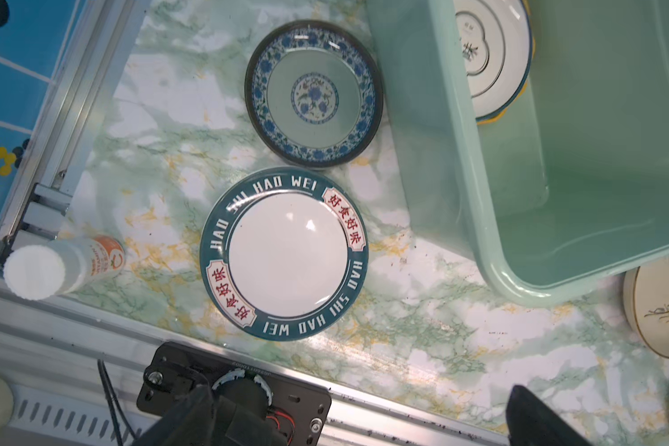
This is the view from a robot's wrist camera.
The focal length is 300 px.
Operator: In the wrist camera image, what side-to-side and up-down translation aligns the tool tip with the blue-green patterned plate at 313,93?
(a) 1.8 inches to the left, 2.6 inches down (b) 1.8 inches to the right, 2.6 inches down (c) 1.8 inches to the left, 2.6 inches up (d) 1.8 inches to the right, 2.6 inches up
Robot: (c) 1.8 inches to the left, 2.6 inches up
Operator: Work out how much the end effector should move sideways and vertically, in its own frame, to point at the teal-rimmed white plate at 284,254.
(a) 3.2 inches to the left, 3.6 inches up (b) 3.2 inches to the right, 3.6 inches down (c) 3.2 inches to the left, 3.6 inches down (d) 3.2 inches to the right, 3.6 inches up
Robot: (c) 3.2 inches to the left, 3.6 inches down
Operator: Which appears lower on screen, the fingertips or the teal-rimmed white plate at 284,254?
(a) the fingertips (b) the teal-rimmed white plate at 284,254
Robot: (a) the fingertips
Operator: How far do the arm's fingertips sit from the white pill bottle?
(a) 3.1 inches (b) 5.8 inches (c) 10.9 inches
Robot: (c) 10.9 inches
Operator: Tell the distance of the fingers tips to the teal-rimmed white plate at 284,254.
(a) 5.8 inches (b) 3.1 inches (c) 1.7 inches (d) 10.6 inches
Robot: (d) 10.6 inches
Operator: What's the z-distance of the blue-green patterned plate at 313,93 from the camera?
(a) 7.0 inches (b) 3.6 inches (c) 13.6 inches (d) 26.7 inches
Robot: (c) 13.6 inches
